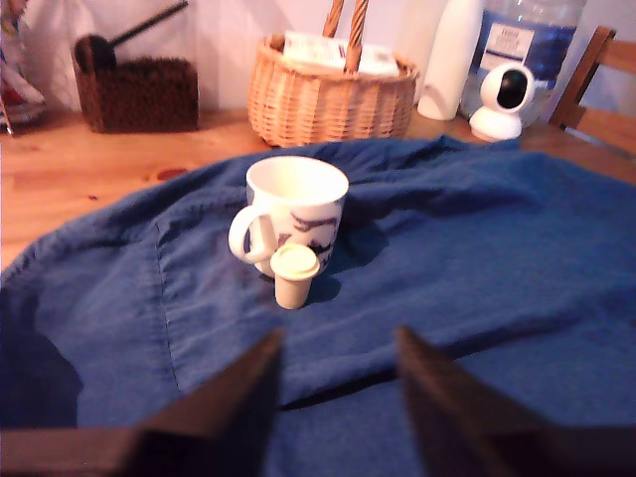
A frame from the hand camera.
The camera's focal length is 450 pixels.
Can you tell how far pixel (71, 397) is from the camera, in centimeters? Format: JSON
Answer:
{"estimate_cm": 25.8}
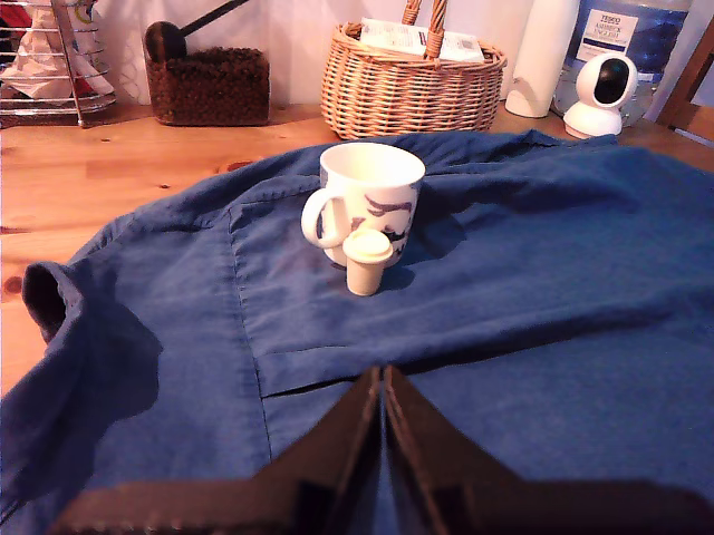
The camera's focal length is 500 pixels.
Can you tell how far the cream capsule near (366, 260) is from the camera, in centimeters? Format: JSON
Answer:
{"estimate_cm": 35.5}
